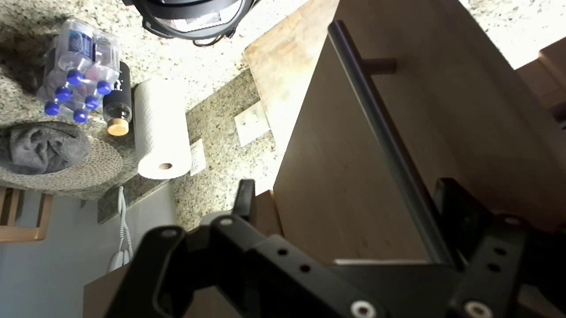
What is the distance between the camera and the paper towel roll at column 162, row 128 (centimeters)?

97.6 cm

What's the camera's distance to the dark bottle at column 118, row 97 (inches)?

35.3 in

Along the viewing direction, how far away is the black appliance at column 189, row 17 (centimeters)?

58.1 cm

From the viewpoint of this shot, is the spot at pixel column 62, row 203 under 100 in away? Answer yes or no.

Yes

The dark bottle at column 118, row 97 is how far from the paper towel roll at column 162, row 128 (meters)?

0.144 m

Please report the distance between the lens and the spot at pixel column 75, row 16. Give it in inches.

31.2 in

